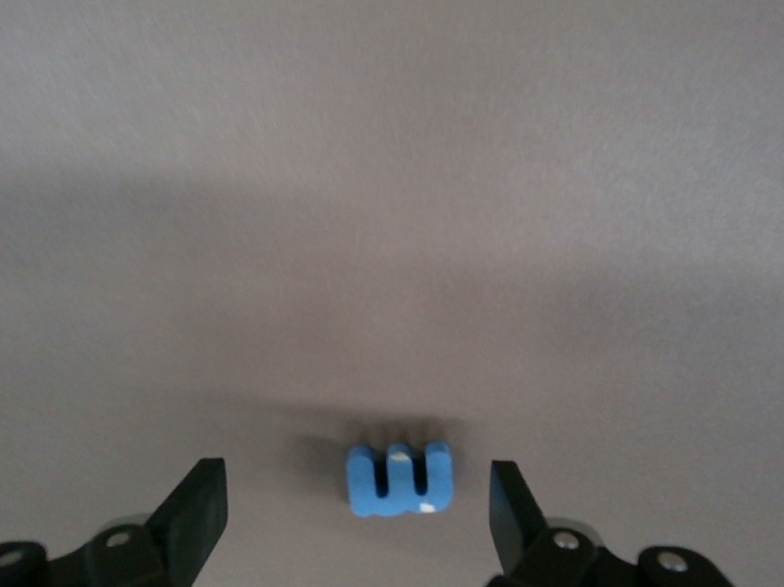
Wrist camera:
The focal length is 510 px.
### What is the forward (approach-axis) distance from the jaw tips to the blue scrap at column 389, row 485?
1.0 cm.

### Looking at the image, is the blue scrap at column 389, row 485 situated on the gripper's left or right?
Right.

